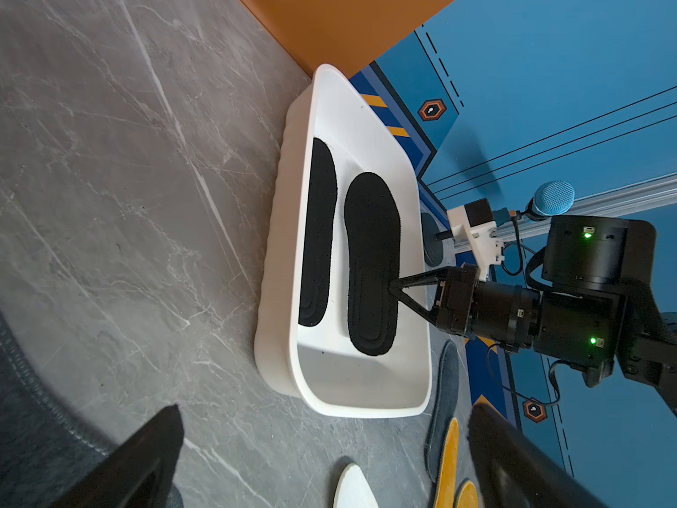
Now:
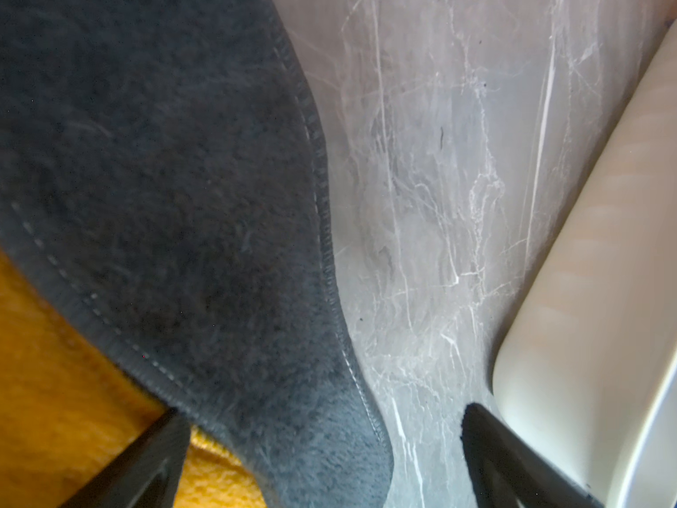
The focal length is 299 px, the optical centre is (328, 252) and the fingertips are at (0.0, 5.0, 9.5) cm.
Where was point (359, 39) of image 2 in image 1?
[12, 228]
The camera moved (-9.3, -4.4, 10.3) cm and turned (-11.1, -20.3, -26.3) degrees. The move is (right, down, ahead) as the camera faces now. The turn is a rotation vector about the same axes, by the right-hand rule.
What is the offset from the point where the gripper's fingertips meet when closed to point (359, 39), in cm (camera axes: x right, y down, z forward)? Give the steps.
Match in image 1: (12, 228)
Lens distortion: small
Corrected for the turn = (12, 228) rotated by (11.1, 20.3, 26.3) degrees = (210, 87)
Disparity in x = 210 - 359 = -149 px
Pixels from centre = 210 - 328 = -118 px
Depth = (focal length * move right - pixels from centre * move ahead) / disparity = (299 * (-9.3) - (-118) * 10.3) / (-149) = (-2780.7 - (-1215.4)) / (-149) = -1565.3 / (-149) = 10.5 cm
Right of the camera ≈ 1.1 cm
Down from the camera ≈ -7.0 cm
Offset = (right, down, depth) - fingertips = (1.1, -7.0, 10.5) - (0.0, 5.0, 9.5) = (1.1, -12.0, 1.0) cm
If I closed now, would that point be between the fingertips? no
